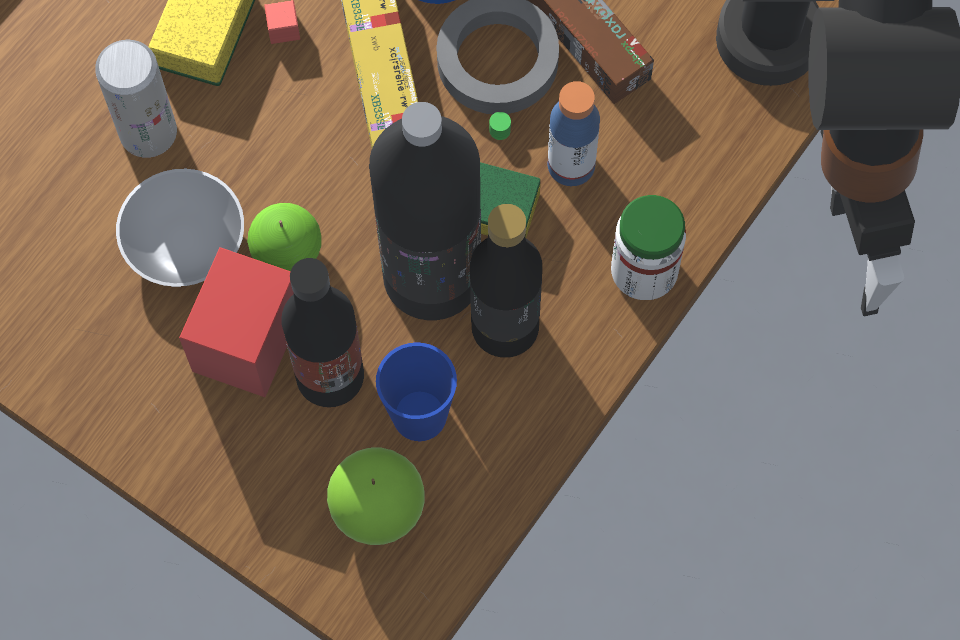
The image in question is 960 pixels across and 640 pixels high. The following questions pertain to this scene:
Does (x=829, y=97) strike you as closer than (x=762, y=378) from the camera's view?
Yes

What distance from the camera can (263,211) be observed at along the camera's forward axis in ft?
6.169

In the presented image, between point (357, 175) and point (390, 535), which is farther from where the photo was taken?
point (357, 175)

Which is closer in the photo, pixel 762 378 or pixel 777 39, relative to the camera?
pixel 777 39

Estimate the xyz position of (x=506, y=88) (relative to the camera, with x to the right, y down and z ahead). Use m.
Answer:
(0.024, -0.211, 1.951)

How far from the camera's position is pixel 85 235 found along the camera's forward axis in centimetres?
192.7

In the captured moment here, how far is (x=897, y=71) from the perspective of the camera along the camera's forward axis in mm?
1264

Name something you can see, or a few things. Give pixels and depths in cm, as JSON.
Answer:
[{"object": "bottle", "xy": [505, 286], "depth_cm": 174.1}]

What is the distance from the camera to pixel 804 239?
9.614 ft

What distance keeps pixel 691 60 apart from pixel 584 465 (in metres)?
0.937

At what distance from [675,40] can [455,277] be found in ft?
1.149

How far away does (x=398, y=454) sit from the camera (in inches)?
70.64

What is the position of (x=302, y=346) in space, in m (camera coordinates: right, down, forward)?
(-0.144, 0.021, 1.736)

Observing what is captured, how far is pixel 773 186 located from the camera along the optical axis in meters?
1.943

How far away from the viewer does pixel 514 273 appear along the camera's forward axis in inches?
68.14

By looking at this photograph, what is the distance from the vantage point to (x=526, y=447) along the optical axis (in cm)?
185.4

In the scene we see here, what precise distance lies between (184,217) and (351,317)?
0.262 metres

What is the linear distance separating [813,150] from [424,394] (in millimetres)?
1260
